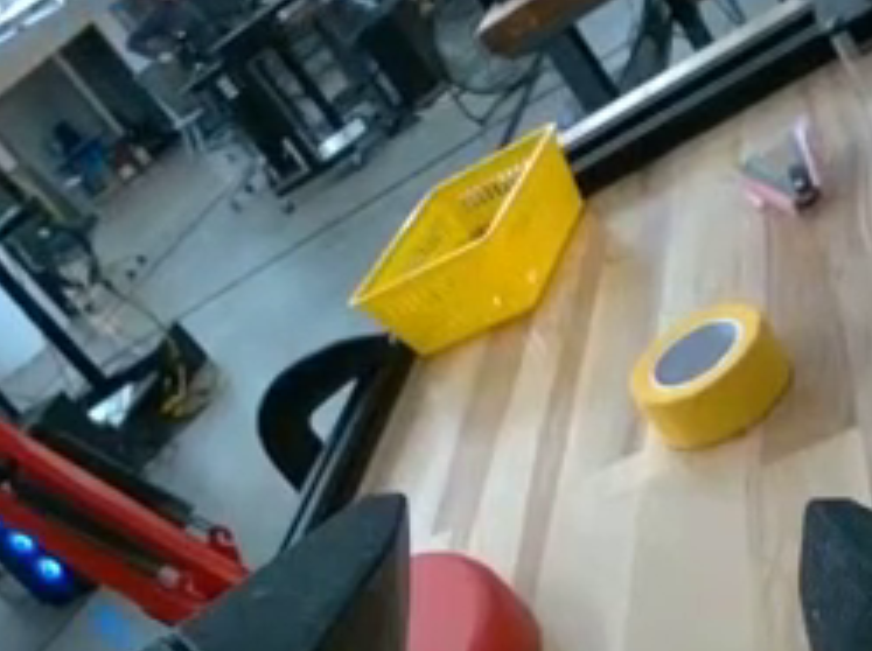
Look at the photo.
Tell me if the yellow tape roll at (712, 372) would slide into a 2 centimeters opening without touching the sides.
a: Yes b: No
b
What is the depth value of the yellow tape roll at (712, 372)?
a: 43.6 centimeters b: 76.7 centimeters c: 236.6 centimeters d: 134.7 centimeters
a
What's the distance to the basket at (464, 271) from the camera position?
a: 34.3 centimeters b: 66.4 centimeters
b
